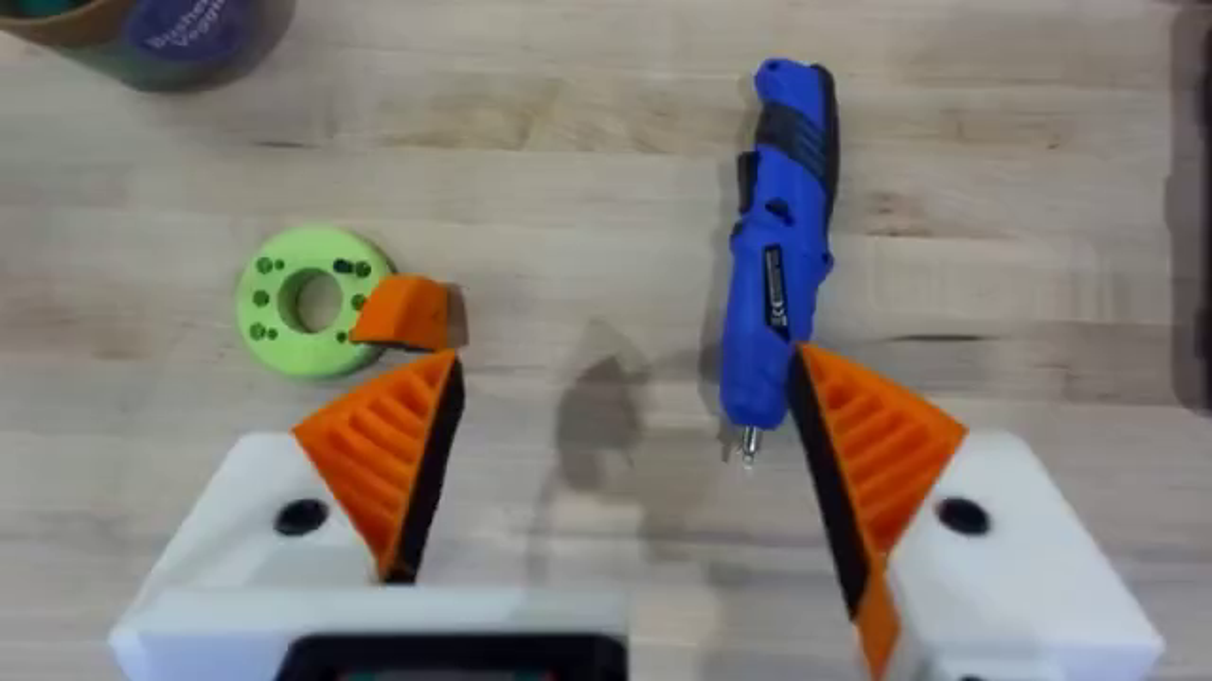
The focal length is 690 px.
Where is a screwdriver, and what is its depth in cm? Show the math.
Position in the image: (777, 235)
Edges: (767, 429), (795, 62)
Span in pixels = sqrt((795 - 767)**2 + (429 - 62)**2) = 368 px
Physical span ~ 19.9 cm
Depth = focal length * physical span / span in pixels = 690 * 19.9 / 368 = 37.3 cm
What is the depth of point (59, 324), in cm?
41.9
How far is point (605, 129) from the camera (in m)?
0.414
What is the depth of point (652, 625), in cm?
38.6
